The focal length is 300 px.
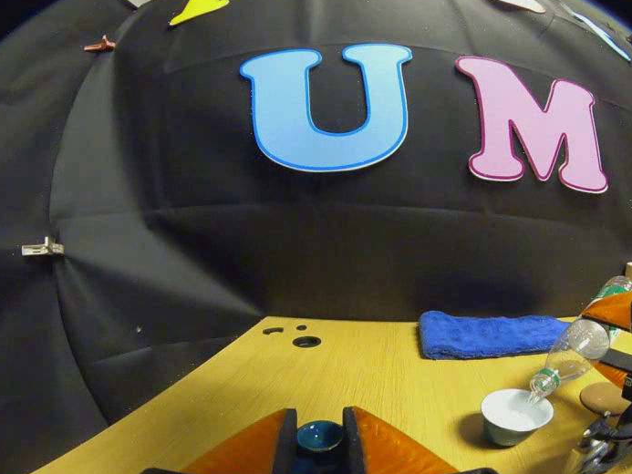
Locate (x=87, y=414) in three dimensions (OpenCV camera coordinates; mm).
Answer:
(-555, 447, 403)

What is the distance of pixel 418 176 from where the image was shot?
492 mm

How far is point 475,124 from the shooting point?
0.444m

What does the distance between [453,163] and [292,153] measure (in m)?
0.290

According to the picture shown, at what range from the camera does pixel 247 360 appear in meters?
0.457

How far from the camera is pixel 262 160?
53.8cm

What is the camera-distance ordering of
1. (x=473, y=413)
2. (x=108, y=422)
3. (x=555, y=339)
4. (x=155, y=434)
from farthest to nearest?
(x=108, y=422), (x=555, y=339), (x=473, y=413), (x=155, y=434)

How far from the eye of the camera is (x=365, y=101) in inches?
18.90

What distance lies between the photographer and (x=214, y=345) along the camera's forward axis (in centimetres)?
64.8

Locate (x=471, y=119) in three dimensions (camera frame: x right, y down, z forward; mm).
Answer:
(280, -256, 445)

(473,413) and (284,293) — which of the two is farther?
(284,293)

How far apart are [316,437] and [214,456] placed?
0.047m

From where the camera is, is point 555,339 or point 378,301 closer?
point 555,339

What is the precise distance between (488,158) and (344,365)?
488 mm

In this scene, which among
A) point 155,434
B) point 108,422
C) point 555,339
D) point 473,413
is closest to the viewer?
point 155,434

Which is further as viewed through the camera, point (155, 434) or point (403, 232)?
point (403, 232)

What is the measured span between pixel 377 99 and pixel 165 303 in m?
0.663

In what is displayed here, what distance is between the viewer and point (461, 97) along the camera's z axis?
440mm

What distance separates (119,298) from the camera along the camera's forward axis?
541mm

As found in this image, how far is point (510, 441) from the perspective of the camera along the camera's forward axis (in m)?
0.167

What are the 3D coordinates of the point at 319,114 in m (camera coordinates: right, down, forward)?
(0.007, -0.260, 0.499)

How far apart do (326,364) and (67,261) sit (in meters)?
0.589

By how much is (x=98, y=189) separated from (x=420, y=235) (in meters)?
0.693
